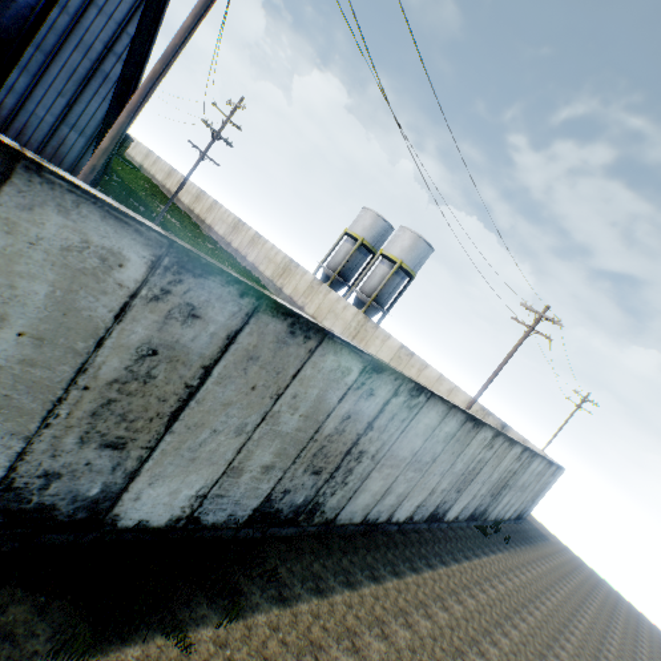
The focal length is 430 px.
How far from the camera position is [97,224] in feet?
10.7

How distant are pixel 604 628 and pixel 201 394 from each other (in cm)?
1988

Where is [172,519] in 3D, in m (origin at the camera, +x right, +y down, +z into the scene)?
(-2.09, 2.47, 5.69)

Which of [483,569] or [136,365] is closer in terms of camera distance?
[136,365]

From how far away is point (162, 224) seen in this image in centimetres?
3104

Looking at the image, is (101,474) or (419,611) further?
(419,611)

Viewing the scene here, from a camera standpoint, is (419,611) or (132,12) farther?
(132,12)

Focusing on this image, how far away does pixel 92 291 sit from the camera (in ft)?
11.5

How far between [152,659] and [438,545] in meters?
10.0

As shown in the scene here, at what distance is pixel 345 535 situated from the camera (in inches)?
382

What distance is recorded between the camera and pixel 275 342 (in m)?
5.11

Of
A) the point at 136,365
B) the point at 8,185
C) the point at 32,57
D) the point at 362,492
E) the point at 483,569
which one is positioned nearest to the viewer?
the point at 8,185

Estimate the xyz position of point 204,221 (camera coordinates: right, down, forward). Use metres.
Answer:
(-15.21, -13.20, 50.37)

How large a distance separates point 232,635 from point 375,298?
36428 mm

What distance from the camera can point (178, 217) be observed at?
41.5 m

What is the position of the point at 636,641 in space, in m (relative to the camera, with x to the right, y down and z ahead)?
(12.51, 12.69, 18.21)

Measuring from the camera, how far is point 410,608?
8.91 metres

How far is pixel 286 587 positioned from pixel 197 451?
3.25 meters

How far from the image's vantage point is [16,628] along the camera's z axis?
4.06 metres

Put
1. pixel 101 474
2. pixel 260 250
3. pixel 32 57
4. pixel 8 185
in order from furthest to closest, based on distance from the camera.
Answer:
pixel 260 250
pixel 32 57
pixel 101 474
pixel 8 185

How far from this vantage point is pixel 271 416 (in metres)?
5.82

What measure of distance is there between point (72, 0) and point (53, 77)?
9.15 feet

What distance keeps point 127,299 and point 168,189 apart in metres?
62.0
